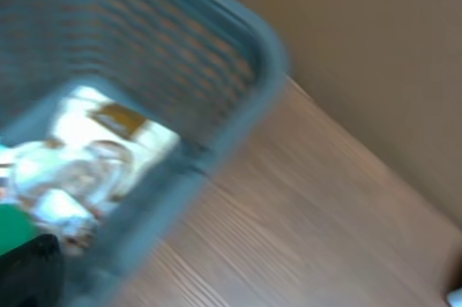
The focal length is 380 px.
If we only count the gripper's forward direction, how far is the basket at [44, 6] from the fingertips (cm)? approximately 36 cm
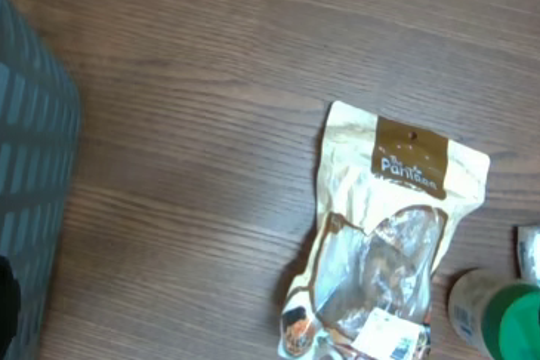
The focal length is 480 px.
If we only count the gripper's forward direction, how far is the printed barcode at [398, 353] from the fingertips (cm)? approximately 19 cm
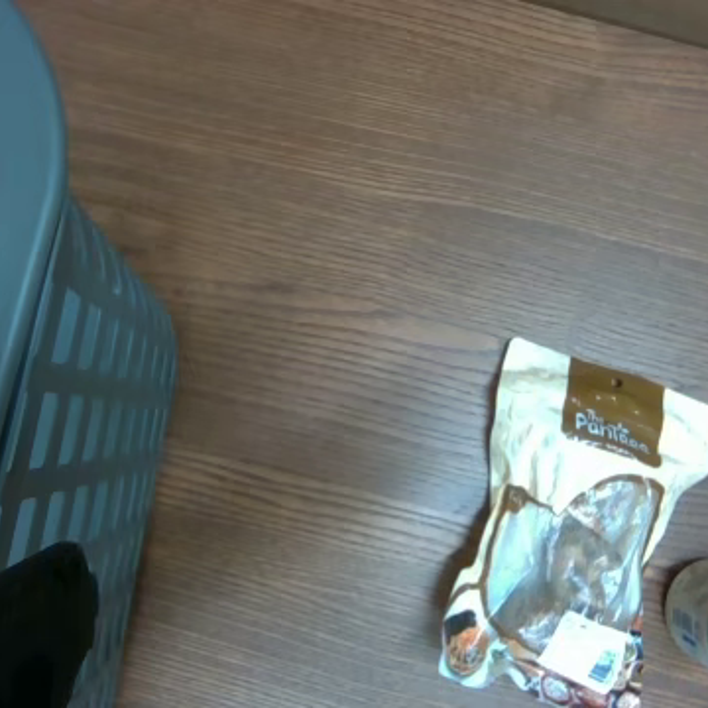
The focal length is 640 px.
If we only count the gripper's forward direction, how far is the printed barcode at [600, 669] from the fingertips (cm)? approximately 19 cm
